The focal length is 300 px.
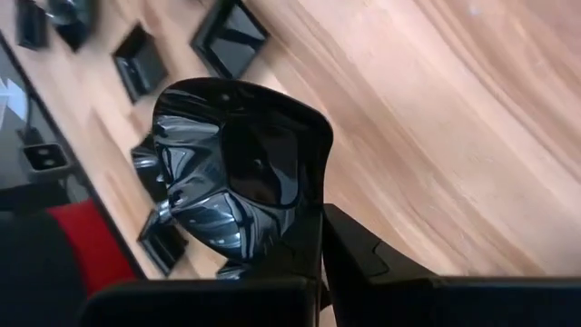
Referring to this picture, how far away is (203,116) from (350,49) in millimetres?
132

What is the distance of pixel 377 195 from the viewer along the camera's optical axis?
0.717 feet

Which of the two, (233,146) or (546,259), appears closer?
(233,146)

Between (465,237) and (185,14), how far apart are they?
29.9 centimetres

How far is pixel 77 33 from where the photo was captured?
0.328 meters

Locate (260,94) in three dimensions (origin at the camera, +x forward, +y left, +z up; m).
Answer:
(0.111, 0.013, 0.026)

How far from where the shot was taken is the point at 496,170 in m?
0.180

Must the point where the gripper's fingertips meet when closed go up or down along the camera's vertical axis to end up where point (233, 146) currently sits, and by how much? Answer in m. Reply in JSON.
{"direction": "up", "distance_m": 0.025}

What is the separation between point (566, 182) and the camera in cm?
16.5

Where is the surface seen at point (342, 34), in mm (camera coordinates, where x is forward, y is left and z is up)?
(209, -33, 92)

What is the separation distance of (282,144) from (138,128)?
11.27 inches

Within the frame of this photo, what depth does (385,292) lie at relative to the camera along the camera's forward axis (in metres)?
0.049

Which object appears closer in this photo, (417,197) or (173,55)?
(417,197)

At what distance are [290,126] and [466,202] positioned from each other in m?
0.144

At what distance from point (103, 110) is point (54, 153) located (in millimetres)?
119

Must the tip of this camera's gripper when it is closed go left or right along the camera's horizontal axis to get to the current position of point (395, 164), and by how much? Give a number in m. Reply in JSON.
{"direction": "right", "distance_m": 0.060}

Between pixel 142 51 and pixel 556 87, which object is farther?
pixel 142 51

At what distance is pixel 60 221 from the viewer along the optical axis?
1.455 feet

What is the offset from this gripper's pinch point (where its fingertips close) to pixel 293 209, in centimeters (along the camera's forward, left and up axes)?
(0.6, 1.1, 0.1)

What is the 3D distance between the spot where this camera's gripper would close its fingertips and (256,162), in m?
0.034

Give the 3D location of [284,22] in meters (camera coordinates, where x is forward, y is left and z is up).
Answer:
(0.229, 0.009, 0.110)

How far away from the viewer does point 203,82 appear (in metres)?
0.116

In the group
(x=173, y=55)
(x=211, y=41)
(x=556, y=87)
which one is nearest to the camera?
(x=556, y=87)

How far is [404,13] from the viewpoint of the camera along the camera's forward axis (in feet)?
0.619

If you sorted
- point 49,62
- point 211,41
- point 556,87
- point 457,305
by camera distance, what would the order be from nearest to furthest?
point 457,305 → point 556,87 → point 211,41 → point 49,62

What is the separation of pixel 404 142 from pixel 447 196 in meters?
0.046

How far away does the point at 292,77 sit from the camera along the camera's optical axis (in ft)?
0.768
